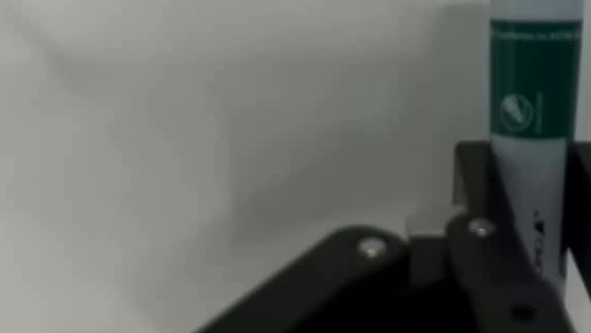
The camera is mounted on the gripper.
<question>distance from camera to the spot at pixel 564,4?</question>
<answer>about 14.8 centimeters</answer>
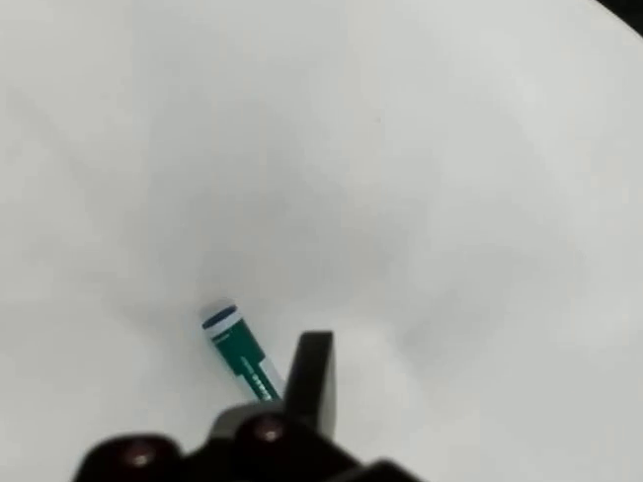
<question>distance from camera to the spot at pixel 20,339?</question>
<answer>about 39.0 centimeters</answer>
